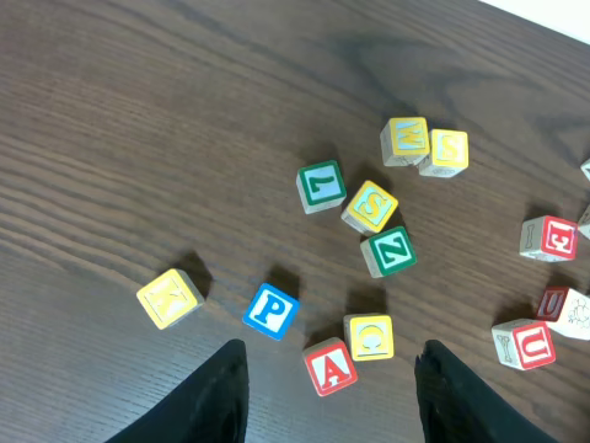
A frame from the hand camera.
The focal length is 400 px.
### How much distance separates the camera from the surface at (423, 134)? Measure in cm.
30.5cm, roughly.

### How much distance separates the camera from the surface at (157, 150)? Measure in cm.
32.5cm, roughly.

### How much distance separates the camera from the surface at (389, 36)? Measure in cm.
35.4cm, roughly.

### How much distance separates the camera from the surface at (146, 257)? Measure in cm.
31.0cm, roughly.

